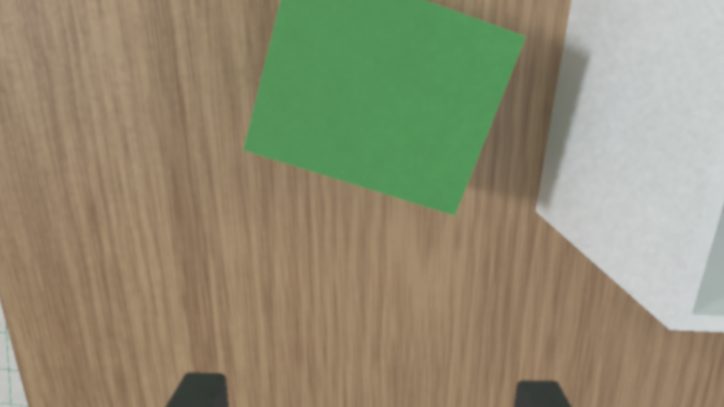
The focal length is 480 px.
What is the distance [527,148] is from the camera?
0.19 metres

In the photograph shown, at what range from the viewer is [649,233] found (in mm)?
118

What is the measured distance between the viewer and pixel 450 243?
0.651ft

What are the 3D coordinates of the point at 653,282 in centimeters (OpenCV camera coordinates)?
(7.1, 1.9, 11.5)

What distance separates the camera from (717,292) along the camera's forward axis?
119 mm

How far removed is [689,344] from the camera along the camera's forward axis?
0.21m

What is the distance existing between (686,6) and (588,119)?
0.05 metres

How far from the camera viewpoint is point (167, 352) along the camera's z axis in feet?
0.70

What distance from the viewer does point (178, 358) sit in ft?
0.70

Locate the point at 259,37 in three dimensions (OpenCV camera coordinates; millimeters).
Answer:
(-37, -60, 176)

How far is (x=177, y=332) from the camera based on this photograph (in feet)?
0.69

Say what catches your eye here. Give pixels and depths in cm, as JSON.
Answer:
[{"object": "block", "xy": [379, 87], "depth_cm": 13.6}]

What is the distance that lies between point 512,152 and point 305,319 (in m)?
0.11
